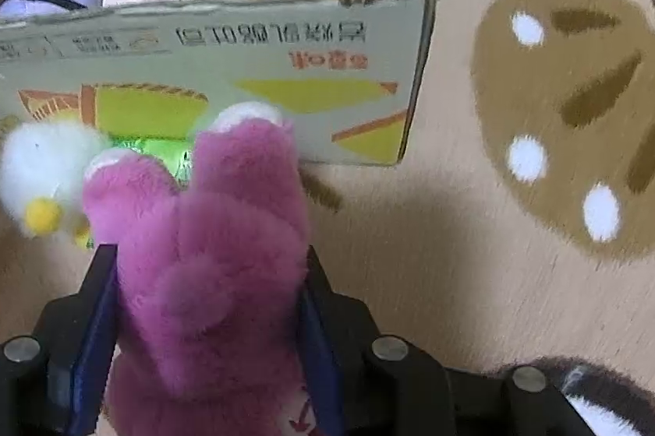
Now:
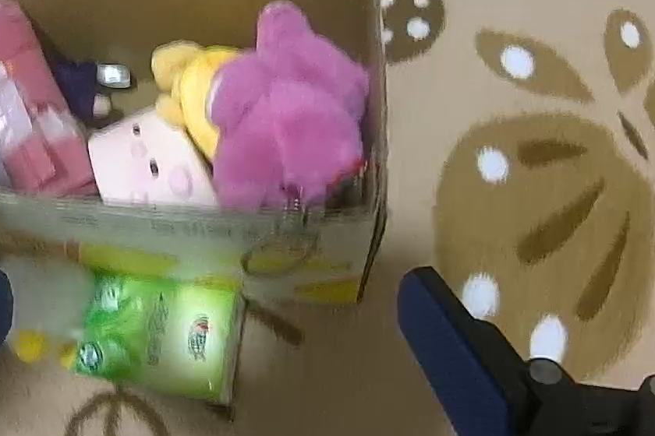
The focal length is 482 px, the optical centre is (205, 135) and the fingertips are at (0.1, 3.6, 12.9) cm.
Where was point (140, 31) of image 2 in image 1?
out of view
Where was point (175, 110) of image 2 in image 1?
out of view
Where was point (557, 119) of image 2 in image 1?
out of view
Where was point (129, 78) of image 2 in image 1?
out of view
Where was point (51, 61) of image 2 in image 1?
out of view
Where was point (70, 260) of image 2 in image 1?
[86, 123]
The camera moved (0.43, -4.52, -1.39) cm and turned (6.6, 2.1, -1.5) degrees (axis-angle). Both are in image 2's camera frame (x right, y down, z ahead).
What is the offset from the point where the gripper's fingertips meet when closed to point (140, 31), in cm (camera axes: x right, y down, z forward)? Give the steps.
In image 1: out of view, so can't triangulate
Depth ≈ 28.9 cm
Right of the camera ≈ -4.0 cm
Down from the camera ≈ -6.4 cm
Offset = (right, down, depth) - fingertips = (-4.0, -6.4, 28.9) - (0.1, 3.6, 12.9) = (-4.1, -10.0, 16.0) cm
Between the fingers? no
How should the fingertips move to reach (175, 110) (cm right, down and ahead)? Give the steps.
In image 1: out of view, so can't triangulate
Depth ≈ 23.5 cm
Right of the camera = (x - centre x) · depth / focal length = (175 - 205) · 23.5 / 482 = -1.5 cm
Down from the camera = (y - centre y) · depth / focal length = (110 - 135) · 23.5 / 482 = -1.2 cm
Offset = (right, down, depth) - fingertips = (-1.5, -1.2, 23.5) - (0.1, 3.6, 12.9) = (-1.6, -4.8, 10.6) cm
Between the fingers? no
